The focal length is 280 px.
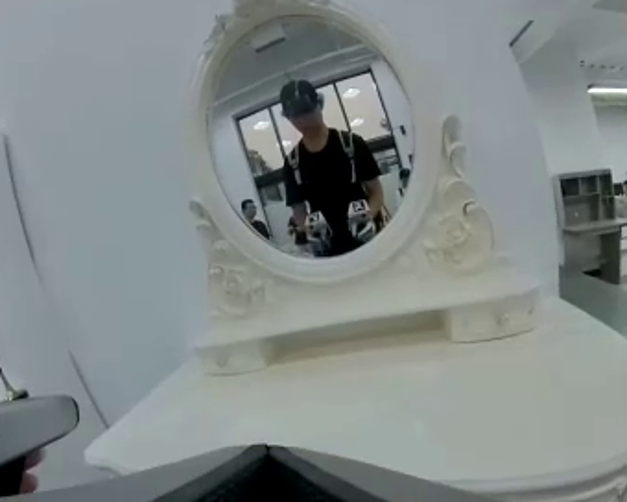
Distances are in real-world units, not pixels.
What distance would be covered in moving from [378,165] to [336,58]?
0.907ft

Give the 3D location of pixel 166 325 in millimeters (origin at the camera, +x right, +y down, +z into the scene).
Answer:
(-433, 212, 729)

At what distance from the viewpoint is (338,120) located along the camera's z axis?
635 millimetres

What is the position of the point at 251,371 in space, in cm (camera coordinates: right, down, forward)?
(-12.9, 25.6, 54.4)

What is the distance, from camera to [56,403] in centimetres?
10.9

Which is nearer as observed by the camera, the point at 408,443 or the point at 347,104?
the point at 408,443

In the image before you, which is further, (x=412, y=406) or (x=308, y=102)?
(x=308, y=102)

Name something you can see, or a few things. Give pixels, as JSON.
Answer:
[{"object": "mirror", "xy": [316, 143]}]

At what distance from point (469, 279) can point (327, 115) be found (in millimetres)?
467

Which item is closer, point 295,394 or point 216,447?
point 216,447

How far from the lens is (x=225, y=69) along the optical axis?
620 mm

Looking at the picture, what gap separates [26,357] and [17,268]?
1.204 ft

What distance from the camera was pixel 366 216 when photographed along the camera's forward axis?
61.1 centimetres

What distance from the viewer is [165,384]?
0.563 m

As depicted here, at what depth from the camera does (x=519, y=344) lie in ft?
1.338

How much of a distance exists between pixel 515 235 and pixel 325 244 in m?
0.402

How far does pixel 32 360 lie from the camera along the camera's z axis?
0.706 metres

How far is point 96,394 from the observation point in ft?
2.873
